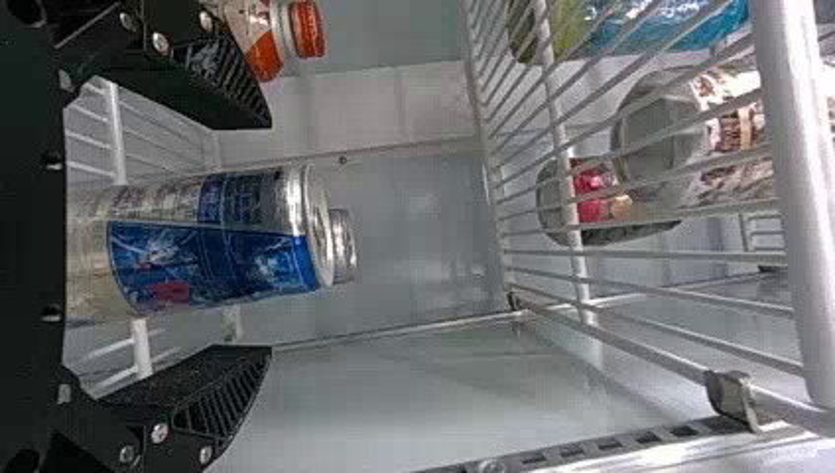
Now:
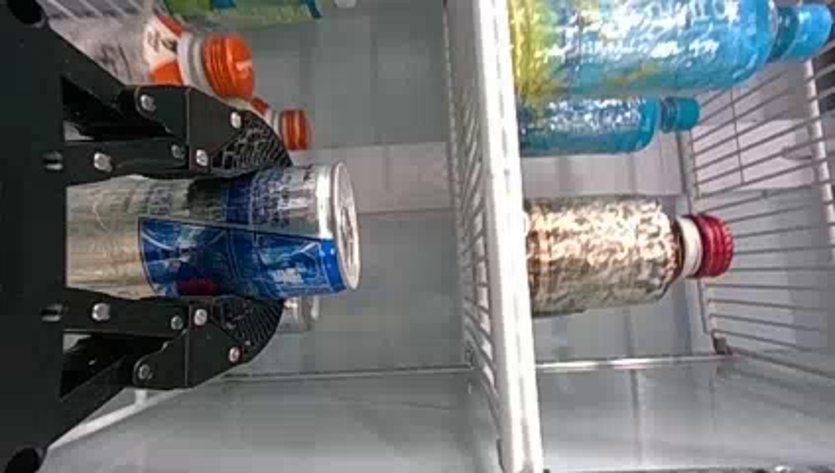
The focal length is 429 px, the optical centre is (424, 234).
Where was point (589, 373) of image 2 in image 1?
[647, 303]
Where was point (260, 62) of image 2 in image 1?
out of view
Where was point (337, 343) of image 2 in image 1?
[358, 301]
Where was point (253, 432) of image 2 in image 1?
[316, 408]
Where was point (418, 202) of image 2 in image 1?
[439, 130]
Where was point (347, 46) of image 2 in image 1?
out of view
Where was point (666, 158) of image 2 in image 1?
hidden
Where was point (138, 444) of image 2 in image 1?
hidden
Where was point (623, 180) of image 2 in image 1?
hidden
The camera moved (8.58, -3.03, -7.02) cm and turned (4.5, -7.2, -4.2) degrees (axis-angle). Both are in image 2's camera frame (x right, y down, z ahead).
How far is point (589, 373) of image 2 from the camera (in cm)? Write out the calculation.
Same point in image 1: (647, 303)
Lens distortion: small
With the camera's turn undone = (647, 303) rotated by (-4.5, 7.2, 4.2) degrees = (718, 365)
Disparity in x = 718 - 589 = 129 px
Pixels from centre = 718 - 424 = 294 px
Depth = (focal length * move right - pixels from centre * move ahead) / disparity = (429 * 8.58 - 294 * (-7.02)) / 129 = (3680.82 - (-2063.88)) / 129 = 5744.7 / 129 = 44.5 cm
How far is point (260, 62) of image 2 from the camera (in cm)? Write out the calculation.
Same point in image 1: out of view, so can't triangulate
Estimated depth ≈ 57.0 cm
